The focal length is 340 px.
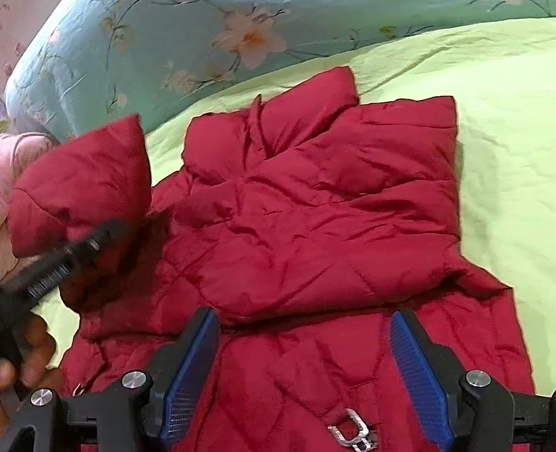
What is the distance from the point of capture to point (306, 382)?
187mm

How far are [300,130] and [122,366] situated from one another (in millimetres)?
319

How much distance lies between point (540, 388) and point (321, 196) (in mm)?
223

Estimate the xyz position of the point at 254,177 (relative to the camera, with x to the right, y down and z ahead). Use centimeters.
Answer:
(-2.3, -4.8, 33.0)

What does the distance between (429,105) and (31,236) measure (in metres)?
0.376

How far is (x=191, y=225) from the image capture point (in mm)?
331

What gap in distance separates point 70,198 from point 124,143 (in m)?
0.076

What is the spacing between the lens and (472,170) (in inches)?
10.49

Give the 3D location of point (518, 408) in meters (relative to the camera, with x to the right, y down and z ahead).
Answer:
(0.060, 0.047, 0.060)

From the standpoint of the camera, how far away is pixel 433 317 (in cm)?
18.1

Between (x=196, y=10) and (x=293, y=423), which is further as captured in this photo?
(x=196, y=10)

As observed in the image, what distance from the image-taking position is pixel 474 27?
0.343 m

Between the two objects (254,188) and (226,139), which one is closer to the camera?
(254,188)

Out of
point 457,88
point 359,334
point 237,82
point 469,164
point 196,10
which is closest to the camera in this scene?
point 359,334

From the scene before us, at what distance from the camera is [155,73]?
516 millimetres

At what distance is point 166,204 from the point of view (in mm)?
441

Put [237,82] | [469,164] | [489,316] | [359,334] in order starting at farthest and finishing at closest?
[237,82] > [469,164] > [359,334] > [489,316]

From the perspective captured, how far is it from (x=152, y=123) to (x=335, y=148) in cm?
45.7

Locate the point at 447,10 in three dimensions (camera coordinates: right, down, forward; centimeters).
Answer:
(22.6, -29.7, 35.1)

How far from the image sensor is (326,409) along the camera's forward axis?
0.173m

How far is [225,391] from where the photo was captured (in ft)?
0.738

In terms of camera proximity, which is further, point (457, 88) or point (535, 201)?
point (457, 88)

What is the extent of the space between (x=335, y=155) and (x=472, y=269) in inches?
5.72
